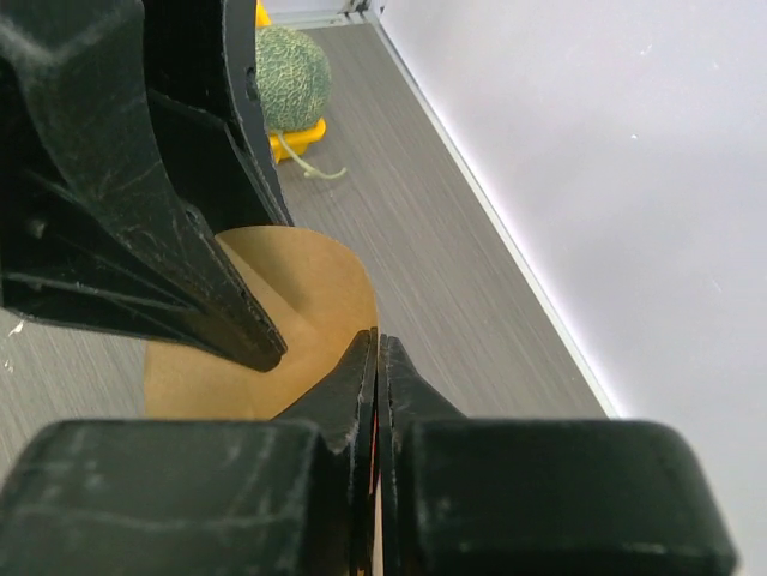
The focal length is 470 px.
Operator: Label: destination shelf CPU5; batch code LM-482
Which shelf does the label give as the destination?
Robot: Shelf CPU5
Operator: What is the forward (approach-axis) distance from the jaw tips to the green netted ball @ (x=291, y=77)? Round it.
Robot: ~40 cm
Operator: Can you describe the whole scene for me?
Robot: Black gripper parts fill the left side and the bottom of the view, with a tan, round-edged piece between them. Behind them is a grey, finely streaked surface that meets a pale wall on the right. Near the top, a round green item with a netted rind and a stem sits by something yellow.
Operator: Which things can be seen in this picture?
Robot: Black gripper parts, a tan rounded piece, a netted green melon-like item, something yellow, a grey surface and a white wall
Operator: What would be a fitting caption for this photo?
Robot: Black gripper parts surround a flat tan piece with a rounded edge above a grey surface.
